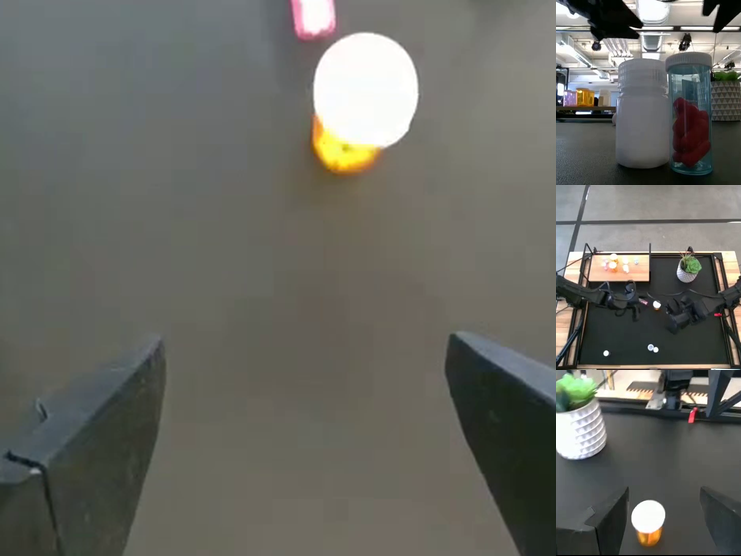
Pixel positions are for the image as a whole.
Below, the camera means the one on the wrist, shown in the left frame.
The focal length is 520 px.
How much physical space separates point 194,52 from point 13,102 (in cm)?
10.8

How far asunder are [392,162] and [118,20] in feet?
0.587

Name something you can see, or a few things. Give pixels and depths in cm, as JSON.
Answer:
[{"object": "orange bottle", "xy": [365, 97], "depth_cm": 22.2}]

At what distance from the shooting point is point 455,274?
0.285 meters

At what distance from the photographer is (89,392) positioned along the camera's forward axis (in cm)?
7.7

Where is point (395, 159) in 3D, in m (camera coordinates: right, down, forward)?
(0.066, -0.067, 0.290)

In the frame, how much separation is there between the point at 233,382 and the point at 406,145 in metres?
0.164

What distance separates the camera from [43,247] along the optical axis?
28.6cm

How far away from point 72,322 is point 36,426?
231mm

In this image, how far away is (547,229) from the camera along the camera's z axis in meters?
0.287

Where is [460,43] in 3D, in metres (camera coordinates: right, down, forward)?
(0.105, -0.135, 0.297)

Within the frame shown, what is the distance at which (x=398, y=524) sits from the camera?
27.4 centimetres

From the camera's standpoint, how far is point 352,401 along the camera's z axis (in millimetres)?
279

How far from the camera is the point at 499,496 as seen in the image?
0.091m

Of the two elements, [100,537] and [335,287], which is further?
[335,287]

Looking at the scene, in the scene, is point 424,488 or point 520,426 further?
point 424,488

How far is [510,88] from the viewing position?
294 millimetres
